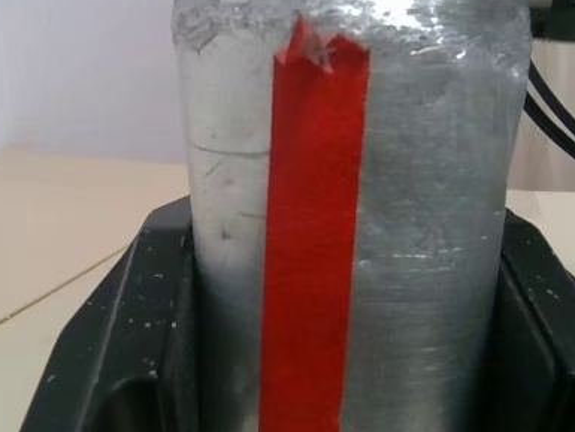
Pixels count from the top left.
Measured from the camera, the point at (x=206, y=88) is 0.063 metres away.
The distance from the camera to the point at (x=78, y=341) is 0.061 metres.
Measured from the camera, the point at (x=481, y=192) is 0.064 metres away.
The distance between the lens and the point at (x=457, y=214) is 0.062 metres.
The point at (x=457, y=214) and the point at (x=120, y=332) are 0.037 metres apart.
